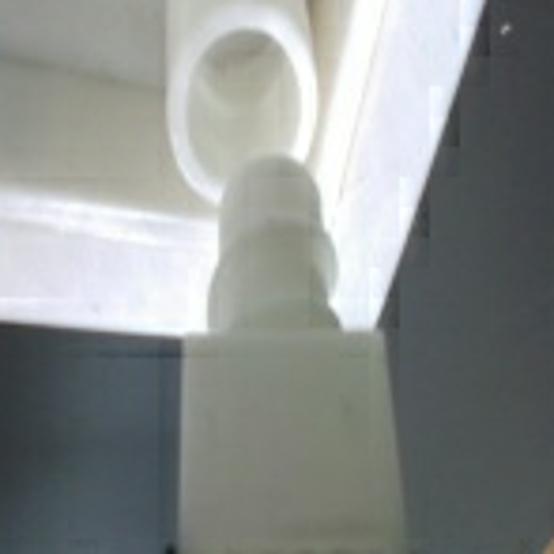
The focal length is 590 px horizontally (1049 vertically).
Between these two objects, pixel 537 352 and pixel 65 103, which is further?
pixel 537 352

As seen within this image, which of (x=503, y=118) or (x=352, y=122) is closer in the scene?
(x=352, y=122)

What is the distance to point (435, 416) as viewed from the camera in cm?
24.5

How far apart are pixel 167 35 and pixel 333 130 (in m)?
0.04

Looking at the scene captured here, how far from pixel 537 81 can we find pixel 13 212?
143mm

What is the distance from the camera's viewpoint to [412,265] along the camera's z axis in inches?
7.99

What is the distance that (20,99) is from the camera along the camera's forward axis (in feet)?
0.47

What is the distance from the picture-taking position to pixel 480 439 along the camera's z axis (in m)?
0.26

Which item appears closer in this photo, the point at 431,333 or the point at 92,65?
the point at 92,65

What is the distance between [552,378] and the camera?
0.795 feet

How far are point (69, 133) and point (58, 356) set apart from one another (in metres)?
0.07

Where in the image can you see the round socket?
(235,47)

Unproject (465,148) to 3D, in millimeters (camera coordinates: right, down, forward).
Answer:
(57, -22, 183)

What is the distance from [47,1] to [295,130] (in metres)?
0.06

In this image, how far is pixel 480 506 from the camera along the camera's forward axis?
283 millimetres

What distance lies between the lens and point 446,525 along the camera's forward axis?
28.7cm

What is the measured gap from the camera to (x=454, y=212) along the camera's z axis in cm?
19.4

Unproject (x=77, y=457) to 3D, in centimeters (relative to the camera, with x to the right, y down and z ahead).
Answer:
(-7.8, 4.0, 23.0)
